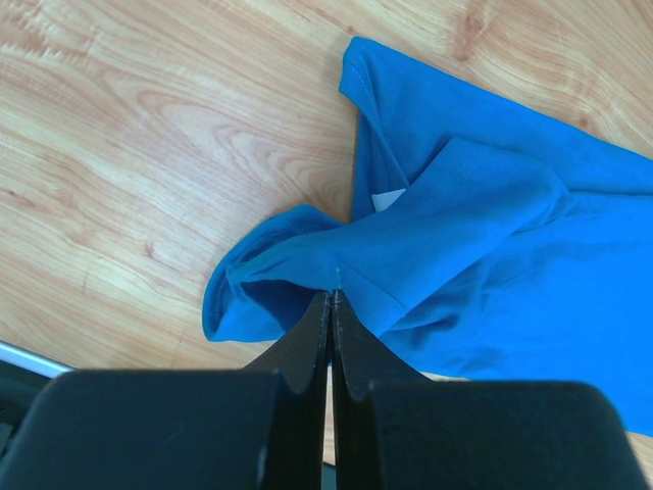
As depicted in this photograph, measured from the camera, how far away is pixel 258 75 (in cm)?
21.6

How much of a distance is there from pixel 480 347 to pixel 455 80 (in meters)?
0.164

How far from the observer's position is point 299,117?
0.223 m

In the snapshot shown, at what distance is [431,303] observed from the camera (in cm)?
23.4

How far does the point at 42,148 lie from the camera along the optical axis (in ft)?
0.693

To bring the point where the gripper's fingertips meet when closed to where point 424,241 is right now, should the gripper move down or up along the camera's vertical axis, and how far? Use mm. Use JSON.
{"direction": "up", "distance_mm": 24}

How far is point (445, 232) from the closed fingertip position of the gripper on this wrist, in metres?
0.086

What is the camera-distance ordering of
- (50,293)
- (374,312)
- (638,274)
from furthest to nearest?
(638,274)
(50,293)
(374,312)

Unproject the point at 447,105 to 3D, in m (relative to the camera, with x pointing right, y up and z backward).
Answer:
(0.065, 0.081, -0.226)

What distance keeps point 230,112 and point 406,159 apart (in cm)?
10.2

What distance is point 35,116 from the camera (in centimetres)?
20.8

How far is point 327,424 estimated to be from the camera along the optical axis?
73 millimetres

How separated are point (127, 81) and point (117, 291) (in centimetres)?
11.8

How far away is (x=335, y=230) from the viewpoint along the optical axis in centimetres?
21.1

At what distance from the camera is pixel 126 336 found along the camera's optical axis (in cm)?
23.9

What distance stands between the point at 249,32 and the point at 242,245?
11.6 cm

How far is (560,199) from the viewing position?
0.234 meters

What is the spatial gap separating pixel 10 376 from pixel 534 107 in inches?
13.84

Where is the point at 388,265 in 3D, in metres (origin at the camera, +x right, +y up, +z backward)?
(0.028, -0.009, -0.202)

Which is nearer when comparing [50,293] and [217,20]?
[217,20]

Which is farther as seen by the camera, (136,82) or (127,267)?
(127,267)

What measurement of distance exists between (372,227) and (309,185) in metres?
0.047

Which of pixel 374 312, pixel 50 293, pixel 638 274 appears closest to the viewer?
pixel 374 312

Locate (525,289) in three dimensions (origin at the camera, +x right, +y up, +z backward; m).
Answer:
(0.121, -0.026, -0.248)

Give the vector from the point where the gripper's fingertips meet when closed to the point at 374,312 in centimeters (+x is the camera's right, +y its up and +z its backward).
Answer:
(2.2, -1.3, -5.4)

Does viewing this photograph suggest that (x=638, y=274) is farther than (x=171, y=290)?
Yes

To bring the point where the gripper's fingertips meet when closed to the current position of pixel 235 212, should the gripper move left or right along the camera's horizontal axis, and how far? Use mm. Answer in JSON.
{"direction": "left", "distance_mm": 56}
